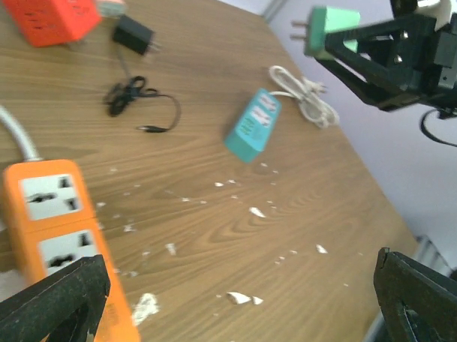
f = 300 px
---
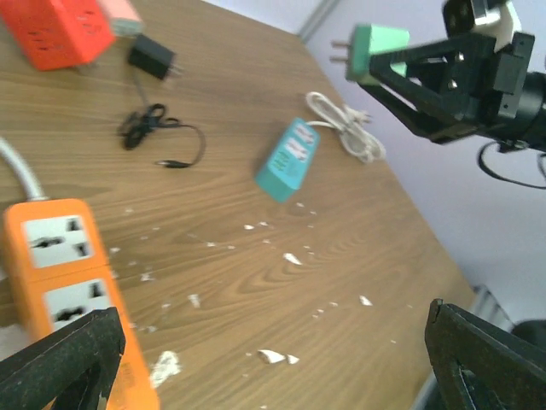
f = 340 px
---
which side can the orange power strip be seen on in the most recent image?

Left

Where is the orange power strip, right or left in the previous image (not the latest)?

Left

